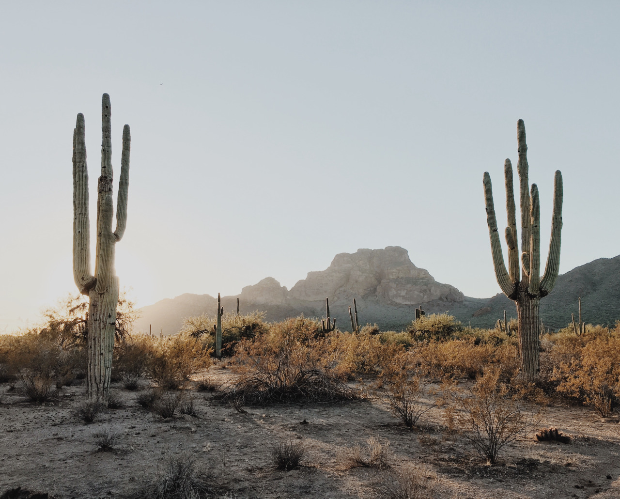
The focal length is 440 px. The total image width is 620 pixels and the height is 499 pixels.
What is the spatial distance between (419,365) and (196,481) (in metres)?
10.7

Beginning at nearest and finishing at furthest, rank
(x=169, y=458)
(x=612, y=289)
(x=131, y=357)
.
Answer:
(x=169, y=458) < (x=131, y=357) < (x=612, y=289)

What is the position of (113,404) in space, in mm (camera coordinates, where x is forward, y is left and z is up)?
(8461, 3790, -2979)

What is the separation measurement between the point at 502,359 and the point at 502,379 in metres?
1.40

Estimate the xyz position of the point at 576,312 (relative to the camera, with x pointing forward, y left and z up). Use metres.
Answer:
(45.97, -27.83, -6.56)

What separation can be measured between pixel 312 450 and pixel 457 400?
7.01 ft

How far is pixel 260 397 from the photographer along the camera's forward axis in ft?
29.5

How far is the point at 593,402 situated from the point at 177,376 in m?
8.83

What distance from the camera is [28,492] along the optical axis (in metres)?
4.34

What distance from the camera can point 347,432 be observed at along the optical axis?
6.87 meters

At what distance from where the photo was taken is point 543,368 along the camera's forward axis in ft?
34.8

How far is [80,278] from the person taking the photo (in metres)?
8.79

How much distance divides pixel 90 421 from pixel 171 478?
3888 millimetres

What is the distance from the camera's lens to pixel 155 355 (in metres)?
12.2

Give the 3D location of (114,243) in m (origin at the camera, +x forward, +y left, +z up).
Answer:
(9.18, 4.09, 0.13)

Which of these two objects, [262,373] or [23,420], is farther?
[262,373]

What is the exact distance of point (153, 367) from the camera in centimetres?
1114

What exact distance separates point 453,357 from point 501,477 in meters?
7.53

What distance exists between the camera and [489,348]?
1341cm

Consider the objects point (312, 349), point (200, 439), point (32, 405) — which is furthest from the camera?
point (312, 349)

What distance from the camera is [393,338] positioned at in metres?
21.4

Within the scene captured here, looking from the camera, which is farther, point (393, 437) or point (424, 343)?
point (424, 343)
